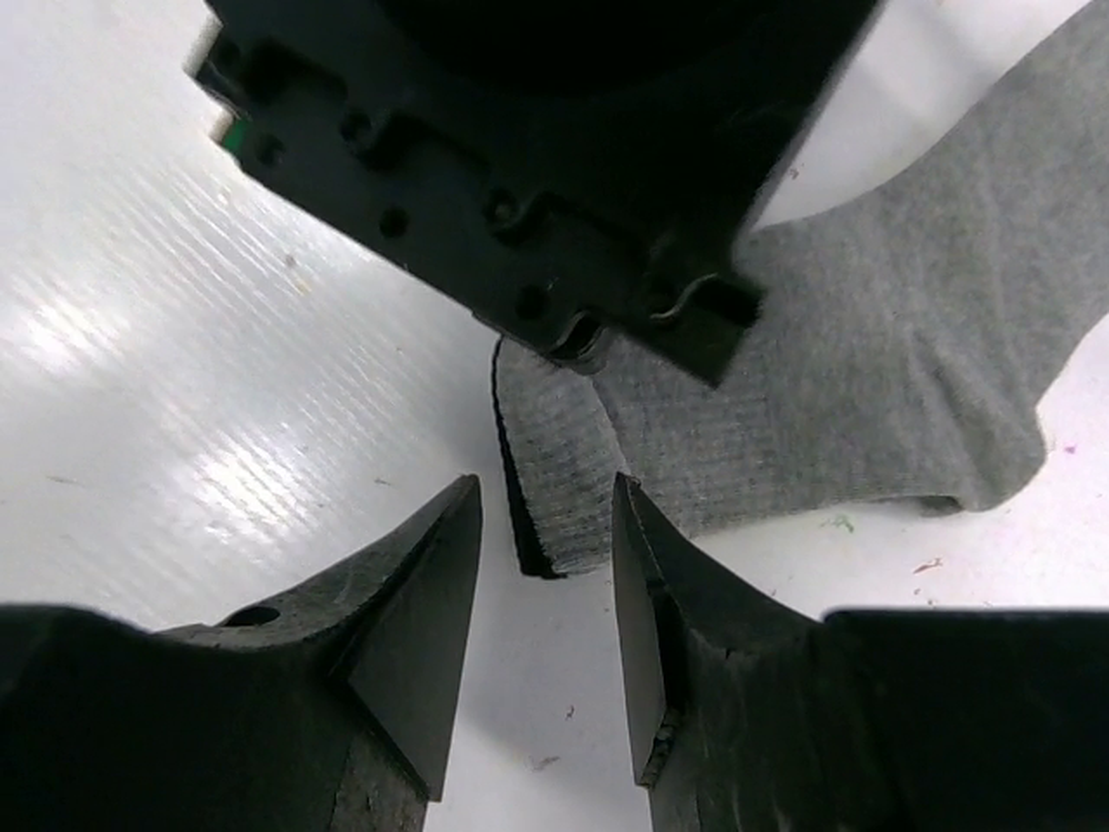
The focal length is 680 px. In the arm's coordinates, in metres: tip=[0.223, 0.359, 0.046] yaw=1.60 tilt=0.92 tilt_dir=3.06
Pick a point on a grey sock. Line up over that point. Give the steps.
Grey sock: at (929, 304)
Going straight down, the gripper lands at: (535, 489)
Gap right in the image ≈ 0.119 m
Gap up in the image ≈ 0.053 m
Image right, in the arm's axes = (cos(yaw), sin(yaw)) = (cos(1.60), sin(1.60)) = (-0.029, 1.000)
Image up, in the arm's axes = (-sin(yaw), cos(yaw)) = (-1.000, -0.029)
Move = gap right * image right + gap up * image up = 0.119 * (-0.029, 1.000) + 0.053 * (-1.000, -0.029) = (-0.056, 0.117) m
Target = tip + move = (0.223, 0.359) + (-0.056, 0.117) = (0.167, 0.476) m
Distance to move = sqrt((-0.056)^2 + 0.117^2) = 0.130 m
Lined up already (within 0.02 m)? 0.130 >= 0.02, so no
